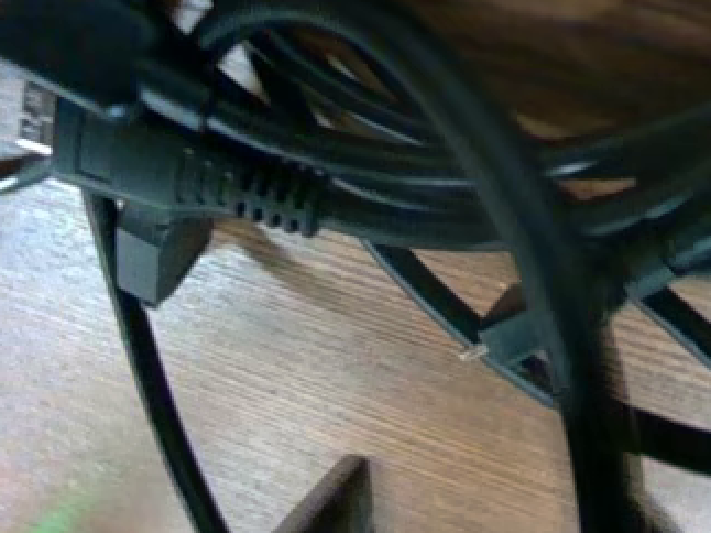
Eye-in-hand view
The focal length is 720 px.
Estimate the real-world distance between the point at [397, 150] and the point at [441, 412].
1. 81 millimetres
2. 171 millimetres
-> 1
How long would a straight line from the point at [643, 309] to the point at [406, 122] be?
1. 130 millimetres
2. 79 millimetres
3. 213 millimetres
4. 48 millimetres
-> 4
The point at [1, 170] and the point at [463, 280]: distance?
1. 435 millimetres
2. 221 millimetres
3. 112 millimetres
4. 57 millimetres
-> 3
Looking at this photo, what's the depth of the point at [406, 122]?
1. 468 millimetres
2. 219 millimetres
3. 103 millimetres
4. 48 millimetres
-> 3
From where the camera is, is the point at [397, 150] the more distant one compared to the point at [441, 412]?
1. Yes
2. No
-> 2
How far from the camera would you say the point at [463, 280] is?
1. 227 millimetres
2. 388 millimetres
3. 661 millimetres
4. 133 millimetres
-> 4
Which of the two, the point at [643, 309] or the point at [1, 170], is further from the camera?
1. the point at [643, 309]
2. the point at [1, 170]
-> 2
